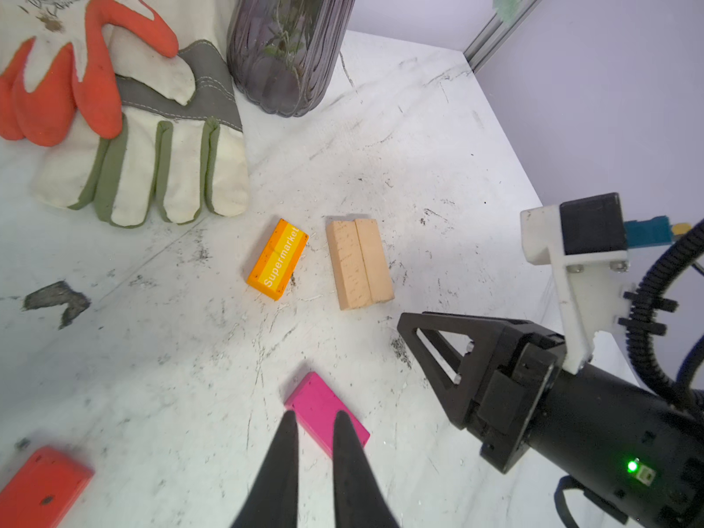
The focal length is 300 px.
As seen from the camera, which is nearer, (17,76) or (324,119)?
(17,76)

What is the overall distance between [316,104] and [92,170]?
21.0cm

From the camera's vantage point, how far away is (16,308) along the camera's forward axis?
15.4cm

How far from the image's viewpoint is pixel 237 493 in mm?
182

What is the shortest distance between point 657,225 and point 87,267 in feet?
1.08

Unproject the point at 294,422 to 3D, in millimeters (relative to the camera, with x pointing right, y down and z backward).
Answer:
(-18, 44, -88)

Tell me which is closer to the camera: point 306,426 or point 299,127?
point 306,426

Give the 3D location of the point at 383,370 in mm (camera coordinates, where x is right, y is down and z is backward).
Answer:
(25, 86, -262)

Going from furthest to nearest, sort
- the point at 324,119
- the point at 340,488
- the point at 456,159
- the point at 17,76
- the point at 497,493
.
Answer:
the point at 456,159, the point at 324,119, the point at 497,493, the point at 17,76, the point at 340,488

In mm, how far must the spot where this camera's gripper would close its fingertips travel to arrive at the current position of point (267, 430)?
131

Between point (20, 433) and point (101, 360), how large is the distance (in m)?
0.05

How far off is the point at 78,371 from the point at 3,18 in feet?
0.76

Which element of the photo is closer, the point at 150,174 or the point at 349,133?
the point at 150,174

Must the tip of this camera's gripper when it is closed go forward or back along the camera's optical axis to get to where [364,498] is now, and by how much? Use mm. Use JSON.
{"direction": "back", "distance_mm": 31}

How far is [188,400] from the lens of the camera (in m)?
0.18

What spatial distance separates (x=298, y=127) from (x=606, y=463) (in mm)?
320

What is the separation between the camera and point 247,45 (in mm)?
240

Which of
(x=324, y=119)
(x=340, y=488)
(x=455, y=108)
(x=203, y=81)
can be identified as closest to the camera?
(x=340, y=488)

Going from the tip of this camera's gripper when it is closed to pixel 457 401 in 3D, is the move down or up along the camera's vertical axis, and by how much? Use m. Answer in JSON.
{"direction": "down", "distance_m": 0.031}

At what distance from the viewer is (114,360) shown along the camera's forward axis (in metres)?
0.17

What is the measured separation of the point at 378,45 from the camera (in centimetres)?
42.3

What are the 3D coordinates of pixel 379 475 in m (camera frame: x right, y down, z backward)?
(0.019, 0.150, -0.231)

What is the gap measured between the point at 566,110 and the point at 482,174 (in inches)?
7.89

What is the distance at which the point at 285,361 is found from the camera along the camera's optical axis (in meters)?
0.22

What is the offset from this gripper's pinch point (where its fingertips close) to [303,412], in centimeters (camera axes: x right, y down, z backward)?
(-2.3, 4.6, -11.0)

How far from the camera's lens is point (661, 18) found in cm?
41.7

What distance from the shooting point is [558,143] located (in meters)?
0.53
